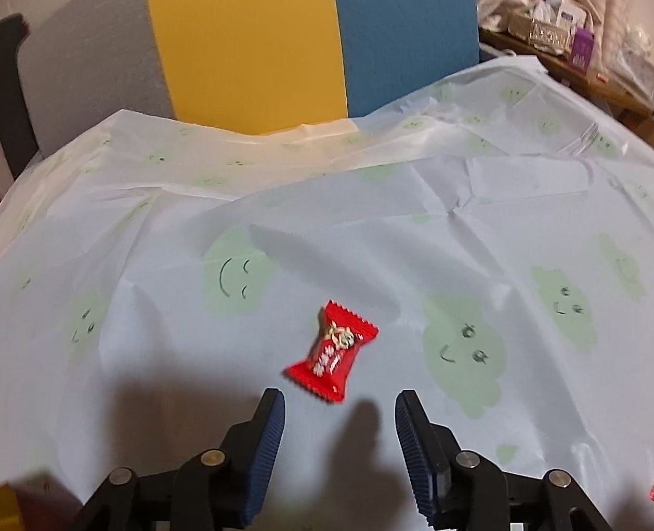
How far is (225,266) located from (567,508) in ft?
0.64

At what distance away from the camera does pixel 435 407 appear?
5.40 inches

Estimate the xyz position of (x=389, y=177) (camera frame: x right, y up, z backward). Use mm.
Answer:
(48, 70, -243)

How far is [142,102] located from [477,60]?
0.79m

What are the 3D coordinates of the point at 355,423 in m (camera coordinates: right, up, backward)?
(0.013, -0.072, -0.134)

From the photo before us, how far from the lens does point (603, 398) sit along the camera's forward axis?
0.13m

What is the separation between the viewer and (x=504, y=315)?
0.17 metres

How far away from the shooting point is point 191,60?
52.4 cm

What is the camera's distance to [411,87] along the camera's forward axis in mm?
670

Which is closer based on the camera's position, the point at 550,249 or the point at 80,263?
the point at 550,249

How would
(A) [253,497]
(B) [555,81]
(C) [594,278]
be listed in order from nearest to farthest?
(A) [253,497] → (C) [594,278] → (B) [555,81]

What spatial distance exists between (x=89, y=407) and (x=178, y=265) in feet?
0.34

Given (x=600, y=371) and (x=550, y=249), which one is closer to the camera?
(x=600, y=371)

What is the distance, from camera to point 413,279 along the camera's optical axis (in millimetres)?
181

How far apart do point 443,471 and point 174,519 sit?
0.202 ft

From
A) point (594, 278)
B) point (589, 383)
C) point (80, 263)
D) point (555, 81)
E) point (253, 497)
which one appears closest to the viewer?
point (253, 497)

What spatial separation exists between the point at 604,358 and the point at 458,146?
437mm

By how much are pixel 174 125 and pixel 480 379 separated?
0.65 metres

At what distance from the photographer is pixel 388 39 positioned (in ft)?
1.92

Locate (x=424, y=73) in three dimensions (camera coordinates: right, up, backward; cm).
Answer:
(22.7, 47.5, -65.1)

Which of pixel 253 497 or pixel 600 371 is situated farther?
pixel 600 371

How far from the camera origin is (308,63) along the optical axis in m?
0.59

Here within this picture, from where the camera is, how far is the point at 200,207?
25.4 centimetres
